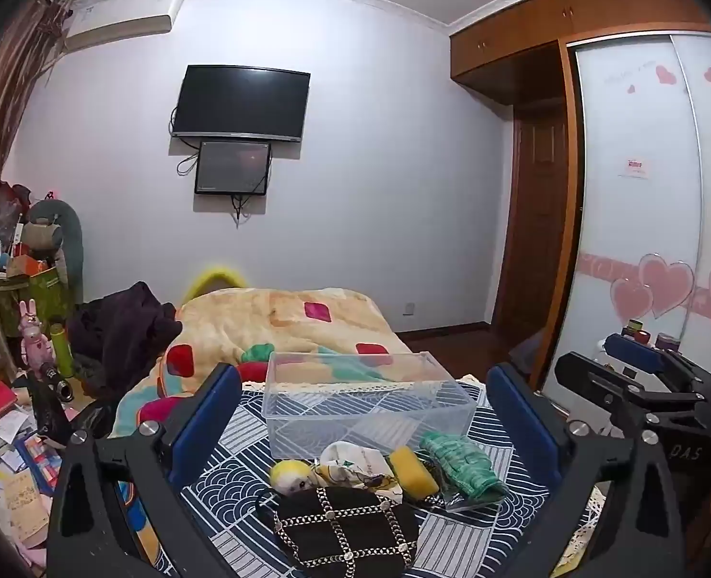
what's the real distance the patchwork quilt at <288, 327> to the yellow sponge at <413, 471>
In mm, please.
Close to 619 mm.
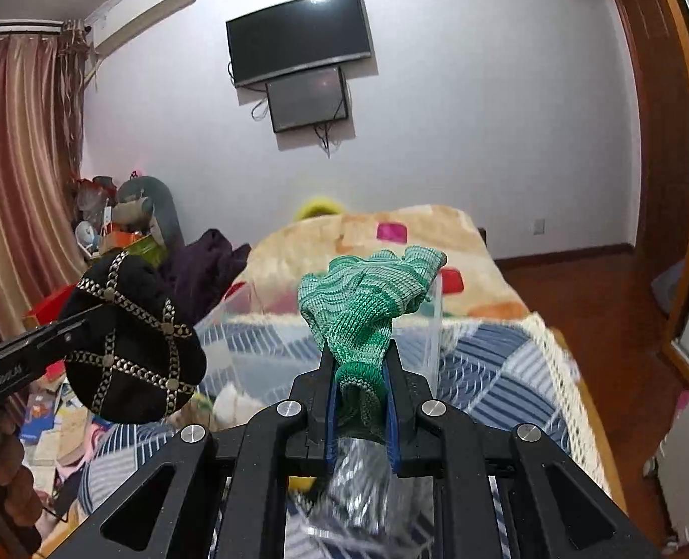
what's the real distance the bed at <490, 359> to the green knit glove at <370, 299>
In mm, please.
Close to 230 mm.
